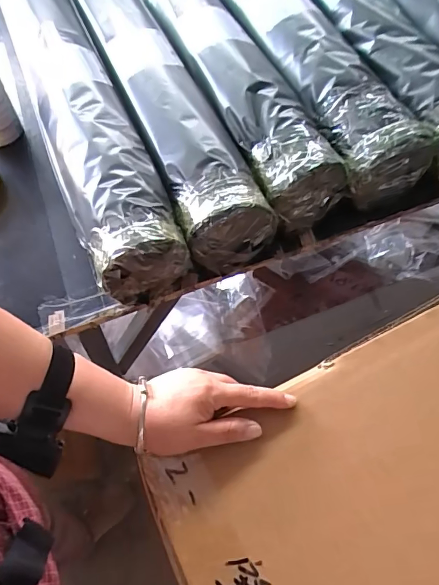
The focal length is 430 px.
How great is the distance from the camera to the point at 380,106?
0.545m

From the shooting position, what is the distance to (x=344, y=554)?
0.354 meters

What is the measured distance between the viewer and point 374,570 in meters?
0.348

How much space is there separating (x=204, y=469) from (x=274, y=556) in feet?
0.295

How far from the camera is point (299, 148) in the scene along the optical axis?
519mm

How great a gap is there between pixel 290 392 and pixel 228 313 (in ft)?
2.169

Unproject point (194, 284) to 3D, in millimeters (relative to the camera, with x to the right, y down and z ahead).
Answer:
(-33, -10, 549)

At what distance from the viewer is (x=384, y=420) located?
39.8 centimetres

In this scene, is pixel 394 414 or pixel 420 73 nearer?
pixel 394 414

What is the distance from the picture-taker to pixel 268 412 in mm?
407

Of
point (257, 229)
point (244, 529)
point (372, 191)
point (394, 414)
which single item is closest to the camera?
point (244, 529)

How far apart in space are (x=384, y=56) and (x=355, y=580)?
638 millimetres

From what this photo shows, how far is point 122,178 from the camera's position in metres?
0.502

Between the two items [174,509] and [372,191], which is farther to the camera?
[372,191]

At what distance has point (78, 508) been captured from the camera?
1.131 m

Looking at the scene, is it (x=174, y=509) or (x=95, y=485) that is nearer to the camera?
(x=174, y=509)

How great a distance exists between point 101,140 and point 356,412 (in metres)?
0.430

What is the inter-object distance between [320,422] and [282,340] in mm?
716

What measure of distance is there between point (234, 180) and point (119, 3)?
1.468ft

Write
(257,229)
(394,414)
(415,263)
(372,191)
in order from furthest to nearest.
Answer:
1. (415,263)
2. (372,191)
3. (257,229)
4. (394,414)

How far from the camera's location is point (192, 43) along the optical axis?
794 millimetres

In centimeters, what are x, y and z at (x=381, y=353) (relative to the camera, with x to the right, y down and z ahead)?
(16.2, 6.2, 43.8)

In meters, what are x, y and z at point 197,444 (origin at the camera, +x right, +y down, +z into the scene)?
(-0.020, 0.138, 0.383)
